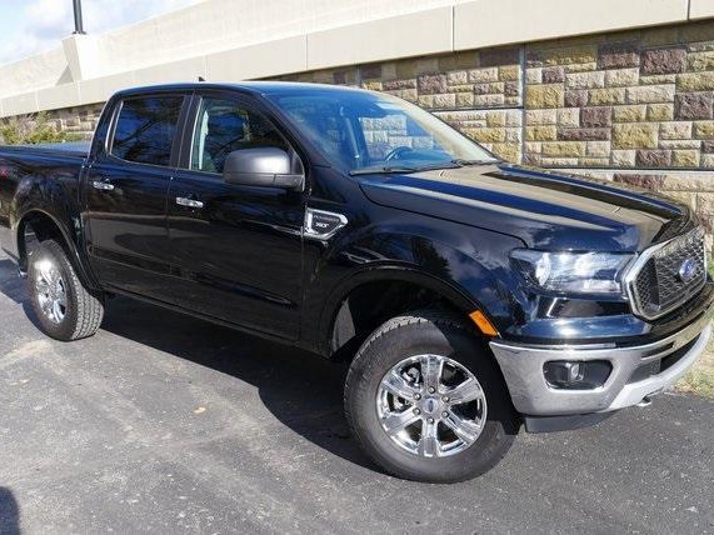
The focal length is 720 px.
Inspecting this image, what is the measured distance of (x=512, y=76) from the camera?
7.78 metres

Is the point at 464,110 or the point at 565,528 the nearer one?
the point at 565,528

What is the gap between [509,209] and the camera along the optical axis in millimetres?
3111

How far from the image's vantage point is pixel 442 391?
10.5 ft

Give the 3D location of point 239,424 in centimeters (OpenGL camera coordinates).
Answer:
(-66, -87, -399)

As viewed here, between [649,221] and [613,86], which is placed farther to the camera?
[613,86]

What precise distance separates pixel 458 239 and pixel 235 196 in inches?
54.2

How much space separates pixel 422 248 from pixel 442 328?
36 centimetres

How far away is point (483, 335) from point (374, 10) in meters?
7.47

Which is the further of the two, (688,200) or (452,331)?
(688,200)

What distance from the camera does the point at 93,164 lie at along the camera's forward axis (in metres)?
4.85

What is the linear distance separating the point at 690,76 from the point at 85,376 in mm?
5804

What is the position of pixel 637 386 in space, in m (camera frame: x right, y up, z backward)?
(1.14, -0.49, -2.93)

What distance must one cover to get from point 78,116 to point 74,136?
1720 millimetres

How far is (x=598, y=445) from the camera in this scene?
3.69 metres

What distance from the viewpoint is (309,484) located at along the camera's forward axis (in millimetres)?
3340

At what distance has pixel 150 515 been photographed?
3079 mm

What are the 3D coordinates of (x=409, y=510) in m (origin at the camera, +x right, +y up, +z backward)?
(0.23, -1.05, -3.10)

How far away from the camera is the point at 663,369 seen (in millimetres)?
3100

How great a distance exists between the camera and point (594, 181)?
12.9 ft

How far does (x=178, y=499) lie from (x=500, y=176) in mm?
2282

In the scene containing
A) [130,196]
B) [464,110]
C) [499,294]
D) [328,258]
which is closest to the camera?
[499,294]

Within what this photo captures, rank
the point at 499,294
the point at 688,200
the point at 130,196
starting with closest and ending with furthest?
the point at 499,294 < the point at 130,196 < the point at 688,200
